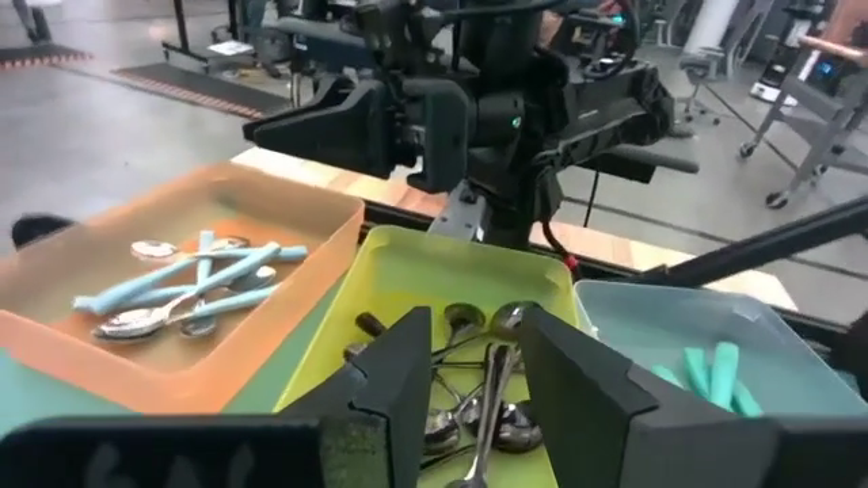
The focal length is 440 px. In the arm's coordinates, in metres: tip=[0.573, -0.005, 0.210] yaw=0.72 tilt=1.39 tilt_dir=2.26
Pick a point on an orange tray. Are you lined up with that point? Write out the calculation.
Orange tray: at (152, 391)
Where the gripper would land if lowered straight down: below the picture
Offset right in the picture: about -0.159 m
Offset up in the picture: about 0.096 m
Picture right, in the arm's axes = (cos(yaw), sin(yaw)) = (cos(0.72), sin(0.72)) = (0.752, 0.659)
Picture up, in the arm's axes = (-sin(yaw), cos(yaw)) = (-0.659, 0.752)
Move = offset right * picture right + offset up * picture up = -0.159 * (0.752, 0.659) + 0.096 * (-0.659, 0.752) = (-0.183, -0.033) m
New position = tip + move = (0.573, -0.005) + (-0.183, -0.033) = (0.390, -0.038) m
Distance to move = sqrt((-0.183)^2 + (-0.033)^2) = 0.186 m
Lined up (within 0.02 m)? 0.186 >= 0.02, so no
